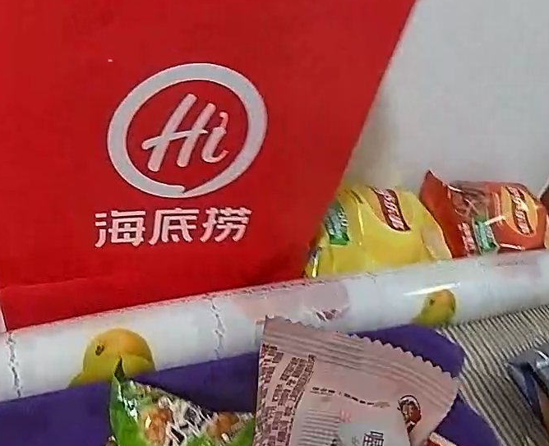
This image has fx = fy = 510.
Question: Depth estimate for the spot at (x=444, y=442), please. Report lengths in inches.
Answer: 10.9 in.

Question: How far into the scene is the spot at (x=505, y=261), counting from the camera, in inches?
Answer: 17.2 in.

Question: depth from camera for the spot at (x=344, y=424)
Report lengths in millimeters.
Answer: 102 mm.

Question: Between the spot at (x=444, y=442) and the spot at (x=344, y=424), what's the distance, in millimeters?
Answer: 215 mm.

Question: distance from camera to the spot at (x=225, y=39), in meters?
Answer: 0.236 m.

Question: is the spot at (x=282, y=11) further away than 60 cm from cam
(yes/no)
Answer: No.

